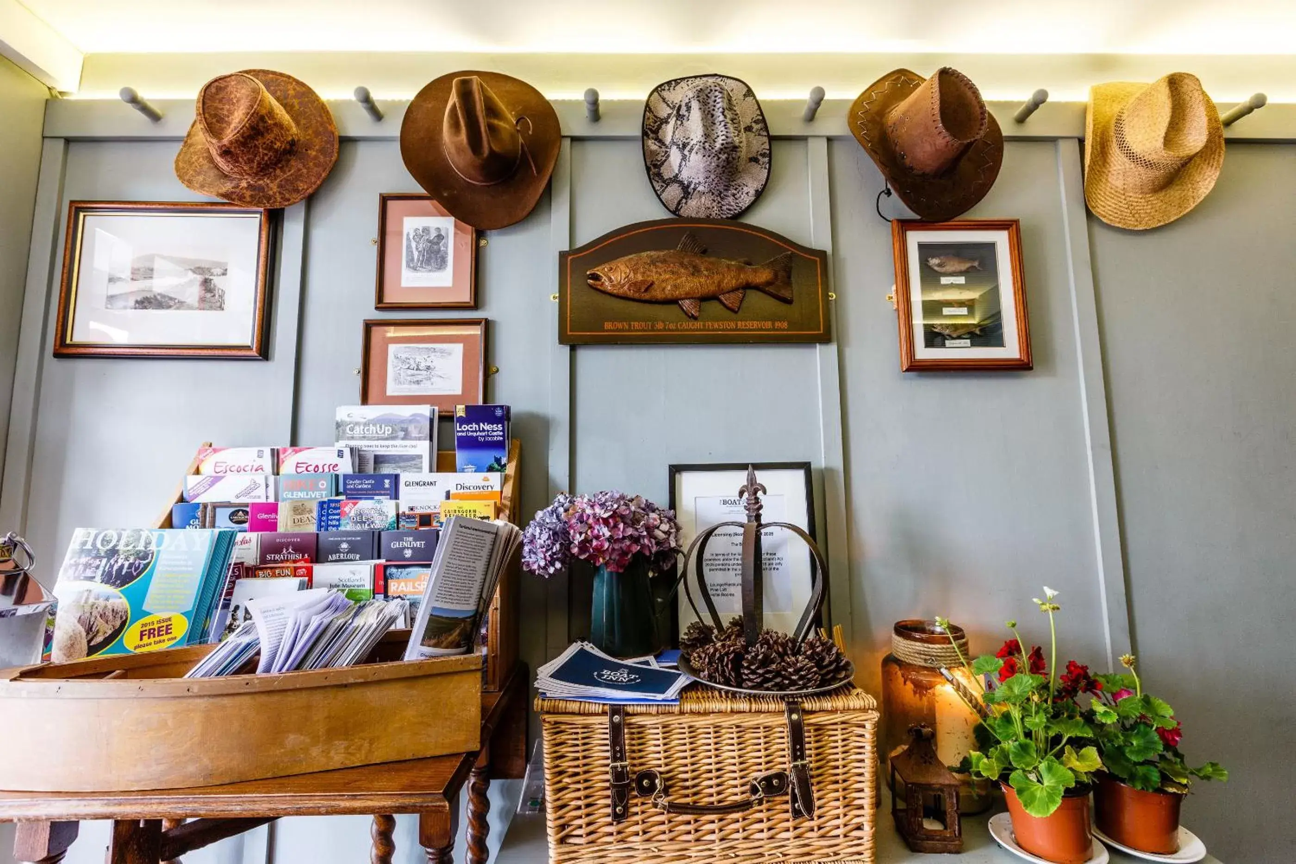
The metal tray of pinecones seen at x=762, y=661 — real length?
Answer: approximately 0.29 m
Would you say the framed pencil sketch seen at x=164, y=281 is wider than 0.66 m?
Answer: nope
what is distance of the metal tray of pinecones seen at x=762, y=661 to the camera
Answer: approximately 1.17 m
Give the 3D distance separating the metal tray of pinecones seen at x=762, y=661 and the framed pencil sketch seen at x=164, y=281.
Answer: approximately 1.52 m
